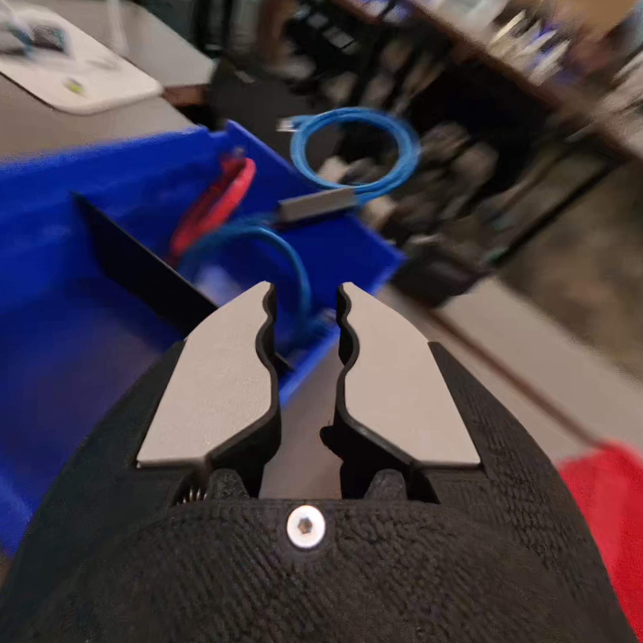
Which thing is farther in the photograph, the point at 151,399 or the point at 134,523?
the point at 151,399

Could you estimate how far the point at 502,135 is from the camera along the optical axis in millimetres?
1304

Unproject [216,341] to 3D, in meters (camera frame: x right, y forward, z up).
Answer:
(-0.032, 0.094, -0.005)

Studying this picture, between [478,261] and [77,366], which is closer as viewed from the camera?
[77,366]

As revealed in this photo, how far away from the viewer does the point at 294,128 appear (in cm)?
32.3

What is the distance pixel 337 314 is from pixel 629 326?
2.970m

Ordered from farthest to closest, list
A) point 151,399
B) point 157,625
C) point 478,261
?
point 478,261 → point 151,399 → point 157,625

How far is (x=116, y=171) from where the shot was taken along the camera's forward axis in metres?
0.229

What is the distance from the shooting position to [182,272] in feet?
0.823

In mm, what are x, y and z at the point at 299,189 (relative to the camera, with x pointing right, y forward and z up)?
(-22, 295, 127)

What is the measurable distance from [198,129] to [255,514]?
309 millimetres

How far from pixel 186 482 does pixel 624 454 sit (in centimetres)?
31.6

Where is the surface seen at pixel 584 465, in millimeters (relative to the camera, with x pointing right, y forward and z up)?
(199, 257, -109)

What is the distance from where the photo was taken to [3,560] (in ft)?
0.563

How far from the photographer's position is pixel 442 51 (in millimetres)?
1232

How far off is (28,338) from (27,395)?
0.044 m

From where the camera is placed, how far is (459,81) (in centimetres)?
136.6

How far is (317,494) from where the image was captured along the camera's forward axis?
24.8cm

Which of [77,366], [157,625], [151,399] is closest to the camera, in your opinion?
[157,625]

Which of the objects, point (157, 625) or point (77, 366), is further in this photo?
point (77, 366)

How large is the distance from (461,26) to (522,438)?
5.244 ft

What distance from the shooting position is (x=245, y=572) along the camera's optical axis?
4.7cm

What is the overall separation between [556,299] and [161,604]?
2.541 m
